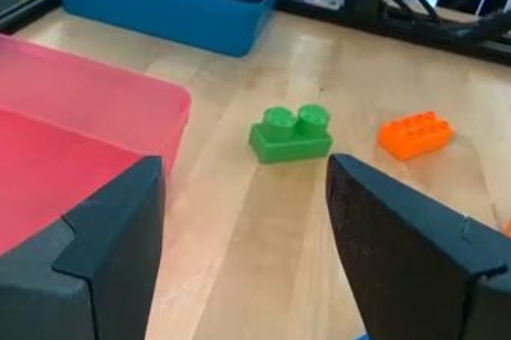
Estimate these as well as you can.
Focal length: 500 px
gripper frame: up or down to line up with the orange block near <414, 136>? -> For pointing at the orange block near <414, 136>, the required vertical shift in the end effector's frame is down.
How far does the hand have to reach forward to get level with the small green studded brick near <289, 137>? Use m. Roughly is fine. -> 0.28m along the approach axis.
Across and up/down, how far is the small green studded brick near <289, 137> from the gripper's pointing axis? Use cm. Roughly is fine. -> It's 7cm to the right and 11cm down in the gripper's frame.
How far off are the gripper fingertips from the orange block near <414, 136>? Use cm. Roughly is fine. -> 37cm.
